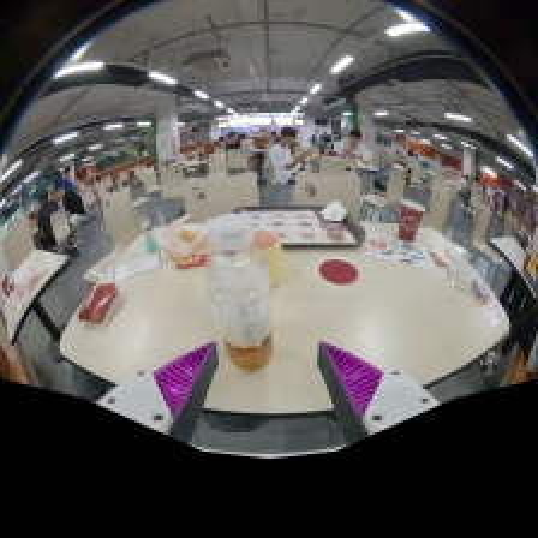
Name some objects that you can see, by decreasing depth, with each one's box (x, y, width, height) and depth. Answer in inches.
1. beige chair: [226, 149, 24, 22], 141.5 in
2. beige chair: [207, 154, 21, 24], 135.1 in
3. beige chair: [161, 166, 24, 43], 78.3 in
4. beige chair: [363, 163, 43, 53], 70.7 in
5. beige chair: [319, 156, 34, 19], 69.0 in
6. beige chair: [425, 183, 27, 50], 45.6 in
7. beige chair: [84, 190, 58, 93], 43.2 in
8. beige chair: [185, 173, 74, 50], 35.4 in
9. beige chair: [293, 173, 67, 46], 35.0 in
10. crumpled white napkin: [322, 199, 26, 22], 27.2 in
11. food wrapper: [161, 214, 46, 45], 21.1 in
12. red paper cup: [399, 199, 26, 44], 20.5 in
13. red food box: [175, 255, 32, 14], 19.7 in
14. dark red coaster: [319, 259, 39, 24], 18.1 in
15. yellow cup: [255, 231, 28, 57], 17.0 in
16. red food box: [79, 283, 39, 41], 13.1 in
17. clear plastic bottle: [207, 214, 67, 156], 7.3 in

